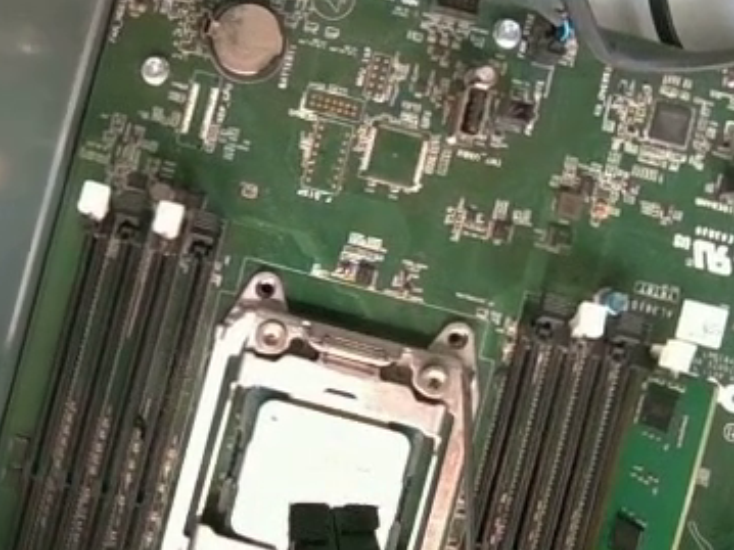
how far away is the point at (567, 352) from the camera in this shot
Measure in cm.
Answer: about 23.1 cm
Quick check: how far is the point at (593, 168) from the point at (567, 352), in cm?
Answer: about 5.3 cm
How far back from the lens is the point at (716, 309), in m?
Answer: about 0.240 m
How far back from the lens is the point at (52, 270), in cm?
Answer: about 22.4 cm
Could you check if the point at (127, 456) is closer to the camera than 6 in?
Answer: no
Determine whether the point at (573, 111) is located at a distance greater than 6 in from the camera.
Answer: yes
